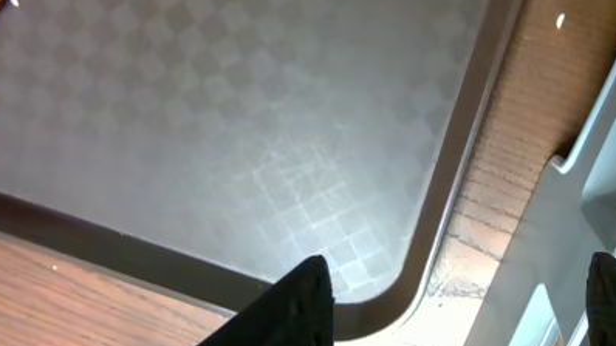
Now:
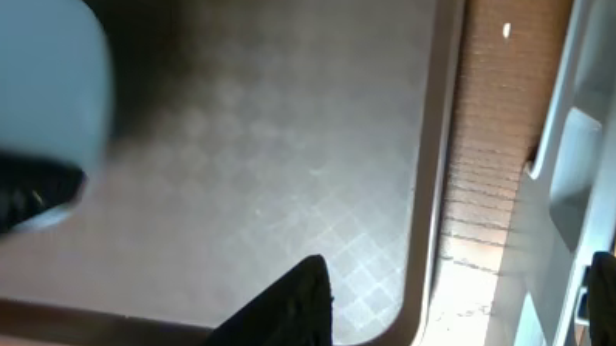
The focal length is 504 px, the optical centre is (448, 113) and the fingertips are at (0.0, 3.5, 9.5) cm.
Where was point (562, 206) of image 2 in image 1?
[595, 204]
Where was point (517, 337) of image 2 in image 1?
[521, 324]
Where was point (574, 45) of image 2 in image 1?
out of view
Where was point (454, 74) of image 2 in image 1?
[502, 54]
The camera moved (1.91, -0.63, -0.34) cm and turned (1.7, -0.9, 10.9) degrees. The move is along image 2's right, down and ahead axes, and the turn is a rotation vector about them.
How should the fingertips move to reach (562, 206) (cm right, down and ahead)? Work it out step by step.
Match in image 1: (595, 204)
Lens distortion: small
Corrected for the turn = (595, 204) rotated by (-1.7, 0.9, -10.9) degrees = (621, 189)
Parallax in x = 621 - 562 = 59 px
Pixels from centre = 621 - 448 = 173 px
Depth = (focal length * move right - pixels from centre * move ahead) / parallax = (504 * 1.91 - 173 * (-0.34)) / 59 = (962.64 - (-58.82)) / 59 = 1021.46 / 59 = 17.3 cm
Right of the camera = (x - centre x) * depth / focal length = (562 - 448) * 17.3 / 504 = 3.9 cm
Down from the camera = (y - centre y) * depth / focal length = (206 - 113) * 17.3 / 504 = 3.2 cm
From the fingertips = (right, down, depth) - fingertips = (3.9, 3.2, 17.3) - (0.0, 3.5, 9.5) = (3.9, -0.3, 7.8) cm
Between the fingers? no
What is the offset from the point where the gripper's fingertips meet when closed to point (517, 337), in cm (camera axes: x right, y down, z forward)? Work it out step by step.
Match in image 1: (521, 324)
Lens distortion: small
Corrected for the turn = (521, 324) rotated by (-1.7, 0.9, -10.9) degrees = (571, 324)
Parallax in x = 571 - 517 = 54 px
Pixels from centre = 571 - 448 = 123 px
Depth = (focal length * move right - pixels from centre * move ahead) / parallax = (504 * 1.91 - 123 * (-0.34)) / 54 = (962.64 - (-41.82)) / 54 = 1004.46 / 54 = 18.6 cm
Right of the camera = (x - centre x) * depth / focal length = (517 - 448) * 18.6 / 504 = 2.5 cm
Down from the camera = (y - centre y) * depth / focal length = (337 - 113) * 18.6 / 504 = 8.3 cm
From the fingertips = (right, down, depth) - fingertips = (2.5, 8.3, 18.6) - (0.0, 3.5, 9.5) = (2.5, 4.8, 9.1) cm
Between the fingers? no
